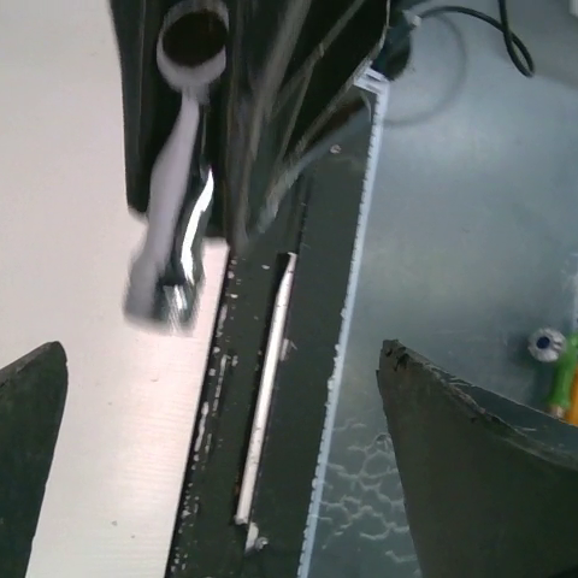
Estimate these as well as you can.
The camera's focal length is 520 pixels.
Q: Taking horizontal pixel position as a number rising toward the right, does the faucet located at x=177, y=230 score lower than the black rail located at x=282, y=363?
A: Yes
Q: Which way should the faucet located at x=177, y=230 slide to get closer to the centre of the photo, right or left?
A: Right
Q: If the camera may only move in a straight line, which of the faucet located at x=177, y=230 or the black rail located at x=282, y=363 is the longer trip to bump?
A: The black rail
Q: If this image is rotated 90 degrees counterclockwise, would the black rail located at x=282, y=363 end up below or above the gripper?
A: Above
